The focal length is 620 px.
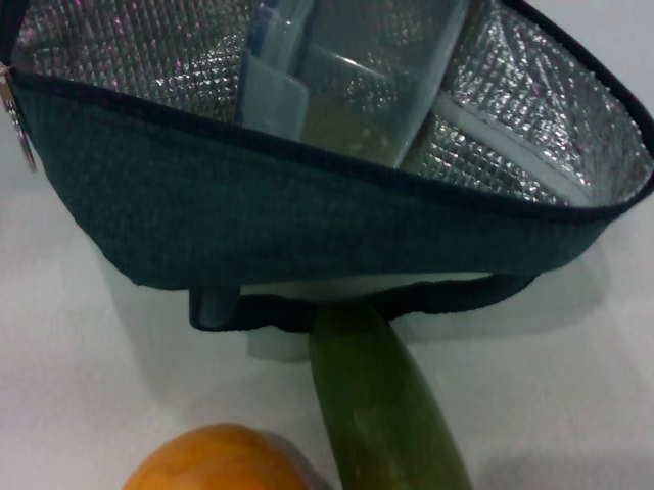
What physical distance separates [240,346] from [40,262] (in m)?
0.107

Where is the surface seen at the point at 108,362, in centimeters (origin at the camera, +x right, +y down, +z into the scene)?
(-10.2, 5.3, 28.4)

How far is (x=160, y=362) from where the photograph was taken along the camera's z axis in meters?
0.285

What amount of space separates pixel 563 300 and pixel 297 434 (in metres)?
0.144

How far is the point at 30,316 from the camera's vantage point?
0.290 m

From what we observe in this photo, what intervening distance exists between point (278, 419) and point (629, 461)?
154 millimetres

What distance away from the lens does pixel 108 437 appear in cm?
26.9

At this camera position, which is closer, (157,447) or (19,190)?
(157,447)

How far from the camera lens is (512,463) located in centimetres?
26.6

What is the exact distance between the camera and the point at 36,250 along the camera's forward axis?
305 millimetres

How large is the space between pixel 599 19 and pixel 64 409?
1.243 ft

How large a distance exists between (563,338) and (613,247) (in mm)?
63

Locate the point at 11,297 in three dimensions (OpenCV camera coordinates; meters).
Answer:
(-0.151, 0.024, 0.294)

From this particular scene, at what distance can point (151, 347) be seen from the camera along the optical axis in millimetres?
288

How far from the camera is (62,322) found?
0.953ft

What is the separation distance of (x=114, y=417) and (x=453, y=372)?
15.1cm

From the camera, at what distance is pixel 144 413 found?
275mm

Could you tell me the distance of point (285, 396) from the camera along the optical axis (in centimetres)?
28.1

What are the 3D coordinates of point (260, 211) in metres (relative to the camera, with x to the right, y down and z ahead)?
(-0.019, -0.009, 0.160)
